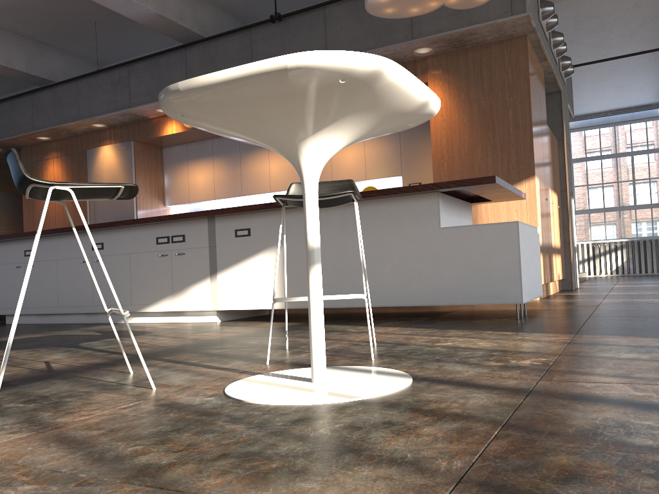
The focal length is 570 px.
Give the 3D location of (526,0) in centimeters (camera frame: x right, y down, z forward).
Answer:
(162, -243, 533)

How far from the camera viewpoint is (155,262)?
5.22 metres

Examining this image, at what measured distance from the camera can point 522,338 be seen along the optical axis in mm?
2845

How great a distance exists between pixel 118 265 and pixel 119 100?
3296mm

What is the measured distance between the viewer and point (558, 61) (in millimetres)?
7553

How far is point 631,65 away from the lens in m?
10.6

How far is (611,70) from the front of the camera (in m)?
10.8

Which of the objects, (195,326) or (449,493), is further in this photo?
(195,326)

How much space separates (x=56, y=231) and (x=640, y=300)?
18.3 ft

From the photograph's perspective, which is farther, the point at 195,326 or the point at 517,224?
the point at 195,326

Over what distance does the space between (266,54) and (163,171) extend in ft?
9.87

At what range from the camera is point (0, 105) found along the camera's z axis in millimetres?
8846

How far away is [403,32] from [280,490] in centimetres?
566

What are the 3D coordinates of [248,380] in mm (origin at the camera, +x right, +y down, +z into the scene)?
(-369, 426, 2006)

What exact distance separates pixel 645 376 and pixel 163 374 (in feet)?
5.70

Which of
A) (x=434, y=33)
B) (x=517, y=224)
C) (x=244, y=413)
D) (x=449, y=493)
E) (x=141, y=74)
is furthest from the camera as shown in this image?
(x=141, y=74)

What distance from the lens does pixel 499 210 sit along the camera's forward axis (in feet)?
19.4

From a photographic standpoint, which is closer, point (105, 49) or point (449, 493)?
point (449, 493)

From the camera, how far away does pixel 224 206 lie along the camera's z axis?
8.51m

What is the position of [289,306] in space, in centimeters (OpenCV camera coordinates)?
(-51, 38, 458)

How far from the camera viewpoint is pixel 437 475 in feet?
3.30

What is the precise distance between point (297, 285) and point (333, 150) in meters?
2.74

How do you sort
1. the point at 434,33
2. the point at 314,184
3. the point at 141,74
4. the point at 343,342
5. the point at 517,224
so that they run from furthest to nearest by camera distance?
the point at 141,74
the point at 434,33
the point at 517,224
the point at 343,342
the point at 314,184
